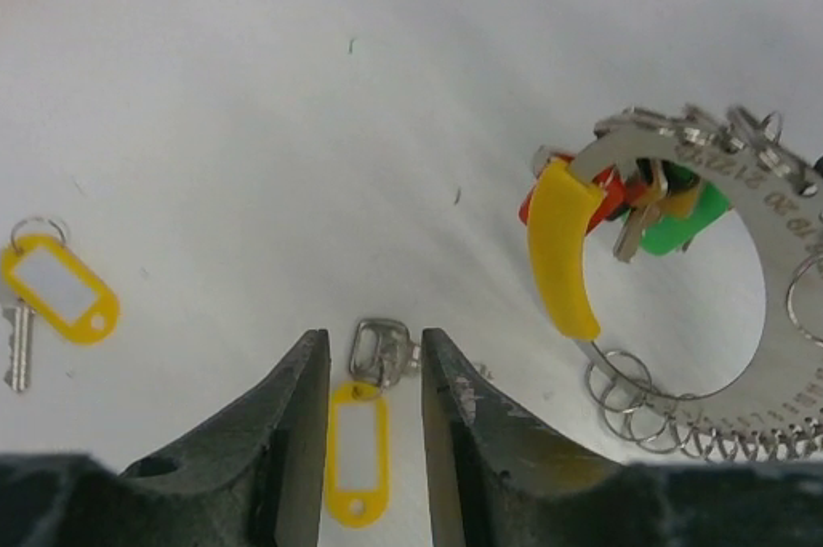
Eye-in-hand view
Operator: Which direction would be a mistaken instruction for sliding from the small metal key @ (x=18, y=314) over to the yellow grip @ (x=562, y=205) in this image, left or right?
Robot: left
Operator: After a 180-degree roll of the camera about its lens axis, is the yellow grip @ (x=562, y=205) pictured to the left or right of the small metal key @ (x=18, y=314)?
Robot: left
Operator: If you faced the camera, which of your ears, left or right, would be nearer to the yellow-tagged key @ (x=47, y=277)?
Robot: right
